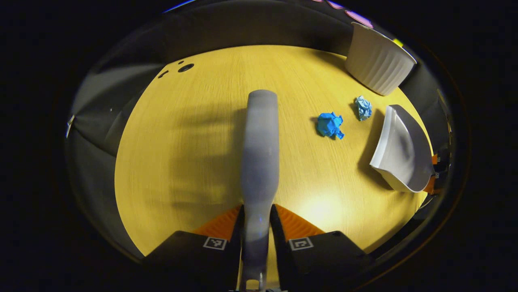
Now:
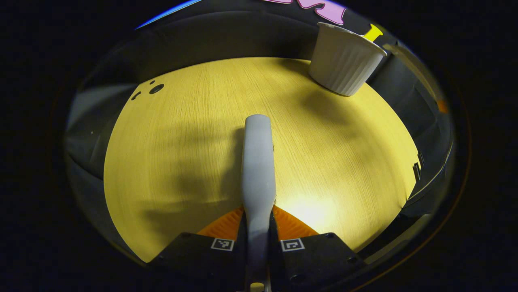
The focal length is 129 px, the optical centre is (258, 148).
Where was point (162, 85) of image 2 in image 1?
[191, 64]
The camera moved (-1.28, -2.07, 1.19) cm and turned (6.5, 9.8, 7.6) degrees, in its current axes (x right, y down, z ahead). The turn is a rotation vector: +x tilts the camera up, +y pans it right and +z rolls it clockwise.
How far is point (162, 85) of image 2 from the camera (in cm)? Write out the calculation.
Same point in image 1: (191, 64)
Lens distortion: too large to triangulate
Depth ≈ 26.4 cm
